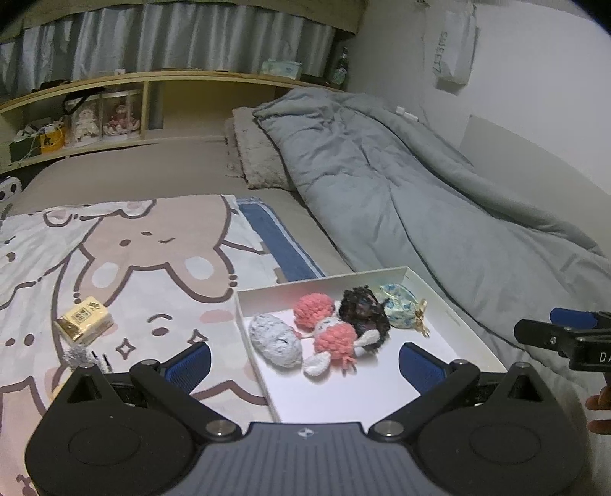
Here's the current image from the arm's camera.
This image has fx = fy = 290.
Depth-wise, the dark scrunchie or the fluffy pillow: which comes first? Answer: dark scrunchie
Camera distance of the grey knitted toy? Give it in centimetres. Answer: 33.2
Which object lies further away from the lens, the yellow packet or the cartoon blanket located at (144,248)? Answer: cartoon blanket
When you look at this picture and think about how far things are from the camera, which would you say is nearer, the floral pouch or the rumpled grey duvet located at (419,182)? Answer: floral pouch
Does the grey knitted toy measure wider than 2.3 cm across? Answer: yes
